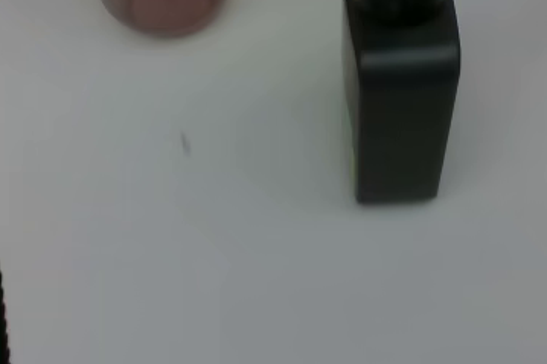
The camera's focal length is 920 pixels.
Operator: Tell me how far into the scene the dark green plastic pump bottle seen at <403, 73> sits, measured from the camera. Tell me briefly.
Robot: 11.6 inches, roughly.
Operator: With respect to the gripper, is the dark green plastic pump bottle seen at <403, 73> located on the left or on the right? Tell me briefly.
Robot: Going by the photo, right.
